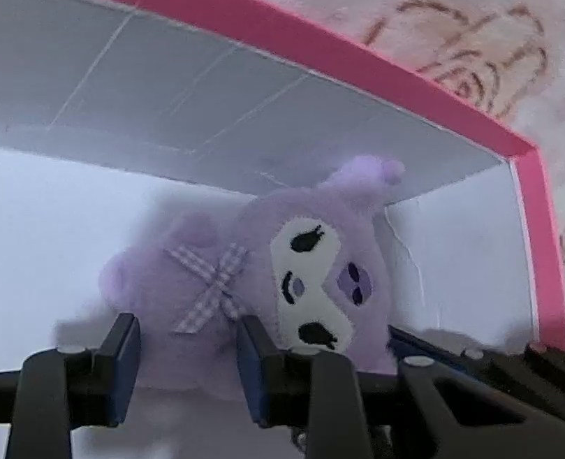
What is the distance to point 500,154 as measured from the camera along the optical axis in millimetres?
193

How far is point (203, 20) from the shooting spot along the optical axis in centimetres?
11.8

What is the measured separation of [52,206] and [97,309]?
0.039 metres

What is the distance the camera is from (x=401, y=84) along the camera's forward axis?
0.147m

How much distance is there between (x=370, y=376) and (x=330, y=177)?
119mm

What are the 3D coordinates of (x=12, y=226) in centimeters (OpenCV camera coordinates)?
(-8.9, -0.1, 15.9)

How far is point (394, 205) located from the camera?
241 millimetres

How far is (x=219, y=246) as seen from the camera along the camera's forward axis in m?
0.159

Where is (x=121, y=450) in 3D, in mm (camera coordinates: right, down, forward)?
(-53, 77, 164)

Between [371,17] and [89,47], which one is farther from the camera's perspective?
[371,17]

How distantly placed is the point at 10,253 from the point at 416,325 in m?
0.167

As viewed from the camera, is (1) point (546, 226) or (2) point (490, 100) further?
(2) point (490, 100)

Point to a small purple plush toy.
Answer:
(251, 279)

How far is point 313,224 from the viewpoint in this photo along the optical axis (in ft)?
0.589

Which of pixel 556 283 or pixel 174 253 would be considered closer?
pixel 174 253

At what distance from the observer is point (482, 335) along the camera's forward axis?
0.653 feet

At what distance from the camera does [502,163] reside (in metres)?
0.199

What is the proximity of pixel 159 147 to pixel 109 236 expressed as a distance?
0.036m
